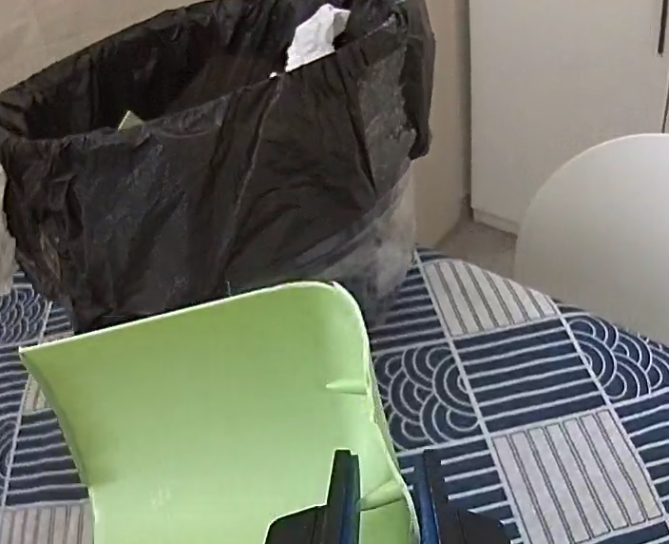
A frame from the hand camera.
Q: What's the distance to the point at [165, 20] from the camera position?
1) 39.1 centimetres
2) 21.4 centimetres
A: 1)
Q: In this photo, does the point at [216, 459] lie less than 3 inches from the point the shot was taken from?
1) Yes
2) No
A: 2)
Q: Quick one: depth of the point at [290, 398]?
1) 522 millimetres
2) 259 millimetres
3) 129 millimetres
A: 3)
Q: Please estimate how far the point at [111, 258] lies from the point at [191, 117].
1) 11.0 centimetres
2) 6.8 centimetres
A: 2)
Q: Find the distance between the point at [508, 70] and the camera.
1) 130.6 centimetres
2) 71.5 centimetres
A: 1)
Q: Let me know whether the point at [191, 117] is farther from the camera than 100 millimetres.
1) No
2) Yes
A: 2)
